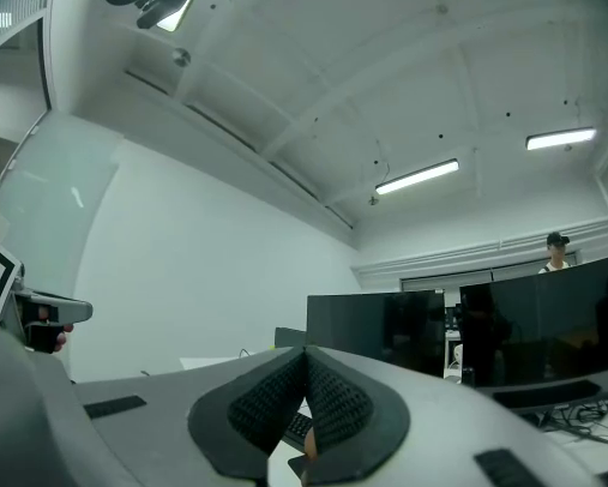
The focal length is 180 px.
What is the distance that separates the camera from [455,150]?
2.046 metres

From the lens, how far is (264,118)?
2.308 metres

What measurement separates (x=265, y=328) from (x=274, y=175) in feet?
7.719

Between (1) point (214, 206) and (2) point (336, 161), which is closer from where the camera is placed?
(1) point (214, 206)

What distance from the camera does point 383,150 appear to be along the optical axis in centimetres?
256.7

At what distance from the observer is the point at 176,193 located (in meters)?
1.627

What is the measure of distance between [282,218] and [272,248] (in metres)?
0.521

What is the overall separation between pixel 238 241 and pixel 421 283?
11.430 ft

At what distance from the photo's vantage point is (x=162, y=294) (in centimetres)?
132.9

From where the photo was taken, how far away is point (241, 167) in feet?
8.456

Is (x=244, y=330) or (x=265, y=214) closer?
(x=244, y=330)

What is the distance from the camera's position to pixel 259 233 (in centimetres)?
227.9

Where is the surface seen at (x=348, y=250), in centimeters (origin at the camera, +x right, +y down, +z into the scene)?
(95.8, 13.7, 384.0)

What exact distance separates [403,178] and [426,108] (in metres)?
0.994

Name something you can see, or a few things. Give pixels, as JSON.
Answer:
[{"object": "keyboard", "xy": [294, 428]}]

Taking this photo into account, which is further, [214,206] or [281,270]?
[281,270]

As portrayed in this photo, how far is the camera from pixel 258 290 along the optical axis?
2.058 meters

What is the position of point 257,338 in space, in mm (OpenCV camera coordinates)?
(-537, 1079, 1864)
